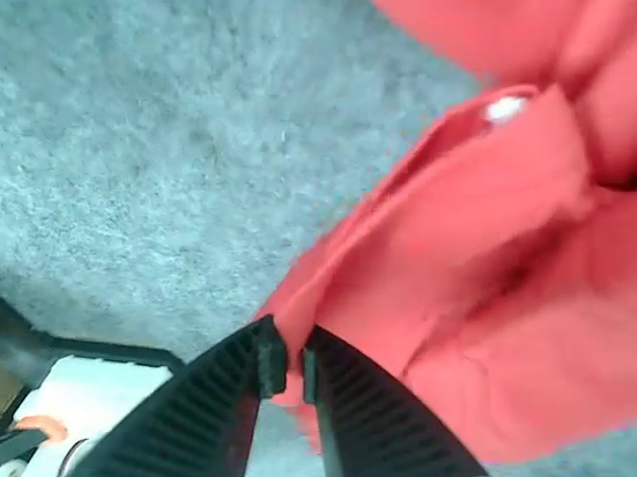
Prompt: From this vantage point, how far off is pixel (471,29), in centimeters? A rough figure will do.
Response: 13 centimeters.

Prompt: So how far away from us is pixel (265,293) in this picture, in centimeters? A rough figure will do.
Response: 21 centimeters.

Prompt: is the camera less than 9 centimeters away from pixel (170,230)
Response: No.

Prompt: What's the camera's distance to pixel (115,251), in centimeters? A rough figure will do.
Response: 20 centimeters.

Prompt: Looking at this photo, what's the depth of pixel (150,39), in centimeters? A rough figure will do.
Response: 15 centimeters.

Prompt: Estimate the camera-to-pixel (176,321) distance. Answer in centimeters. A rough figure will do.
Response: 22 centimeters.

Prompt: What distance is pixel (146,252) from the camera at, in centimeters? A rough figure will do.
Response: 20 centimeters.

